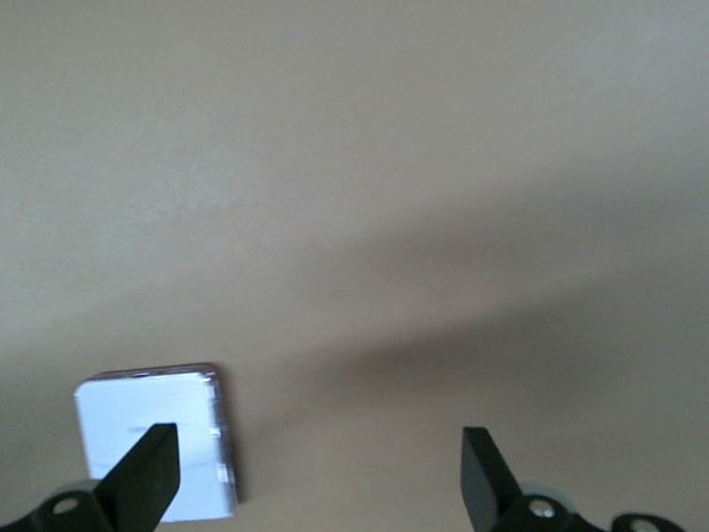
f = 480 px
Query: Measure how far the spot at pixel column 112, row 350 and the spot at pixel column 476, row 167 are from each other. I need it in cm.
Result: Close to 22.7 centimetres.
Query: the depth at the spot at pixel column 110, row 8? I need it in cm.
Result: Maybe 25.3 centimetres.
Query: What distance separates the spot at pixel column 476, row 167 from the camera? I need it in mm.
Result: The camera is 259 millimetres from the spot at pixel column 476, row 167.
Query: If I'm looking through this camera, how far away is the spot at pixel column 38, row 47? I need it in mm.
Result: It's roughly 256 millimetres from the lens.
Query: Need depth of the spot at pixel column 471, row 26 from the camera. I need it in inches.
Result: Somewhere near 9.9 inches.
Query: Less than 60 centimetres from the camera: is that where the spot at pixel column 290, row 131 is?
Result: Yes
